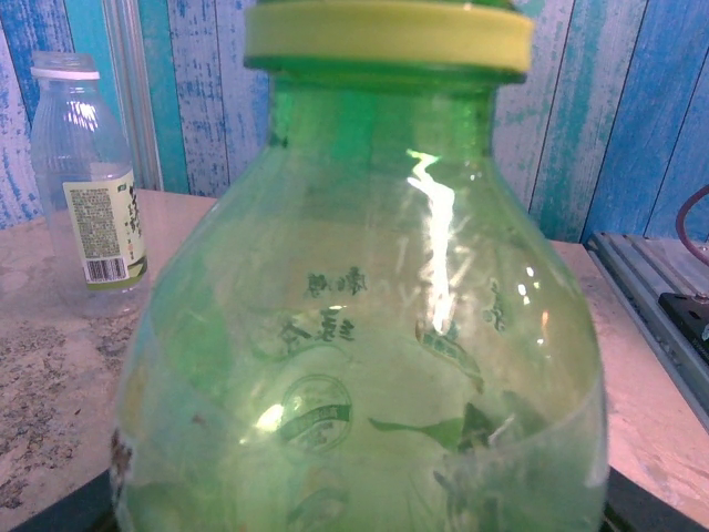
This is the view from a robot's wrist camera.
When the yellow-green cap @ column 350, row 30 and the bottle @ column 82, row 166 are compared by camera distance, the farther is the bottle.
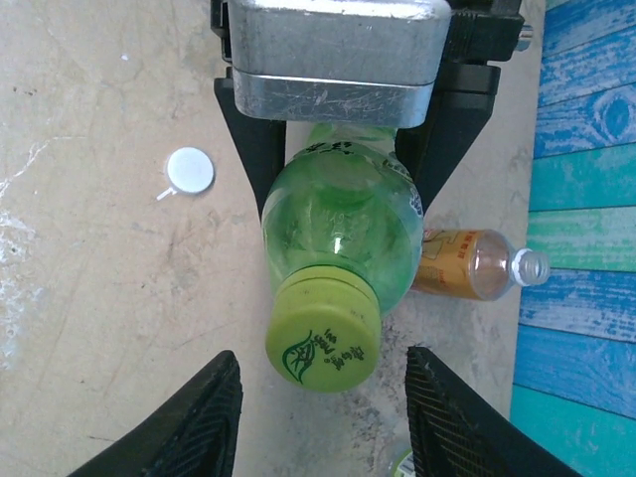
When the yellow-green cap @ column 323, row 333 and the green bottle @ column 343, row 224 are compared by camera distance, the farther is the green bottle.
